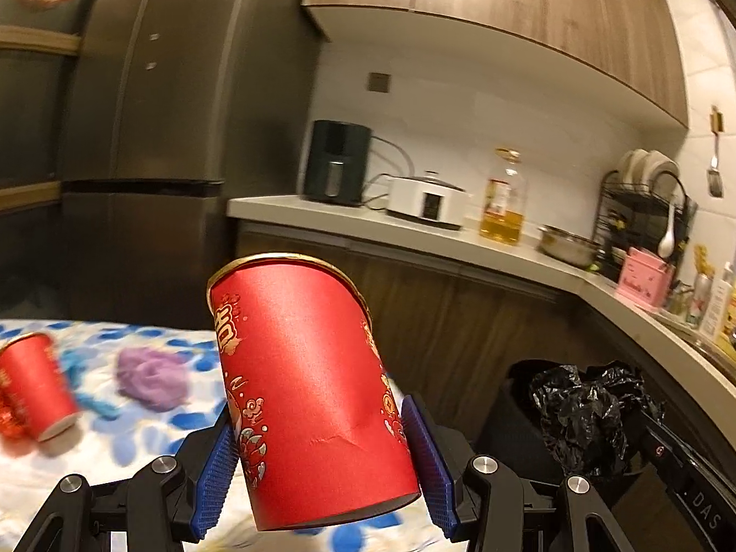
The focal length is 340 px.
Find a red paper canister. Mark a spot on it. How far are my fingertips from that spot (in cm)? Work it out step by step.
Where the fingertips would meet: pixel (324, 405), depth ≈ 13.1 cm
Red paper canister: pixel (318, 428), depth ≈ 8.0 cm
Ahead = object depth - fingertip depth = 8.0 - 13.1 = -5.1 cm
Right of the fingertips ≈ -0.1 cm
Down from the fingertips ≈ -0.7 cm
Straight-line distance = √(ahead² + right² + down²) = √((-5.1)² + (-0.1)² + (-0.7)²) = 5.1 cm
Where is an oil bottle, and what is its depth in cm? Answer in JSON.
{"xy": [505, 189], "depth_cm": 95.3}
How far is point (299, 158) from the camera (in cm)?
125.6
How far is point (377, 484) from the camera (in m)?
0.075
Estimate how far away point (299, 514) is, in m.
0.071
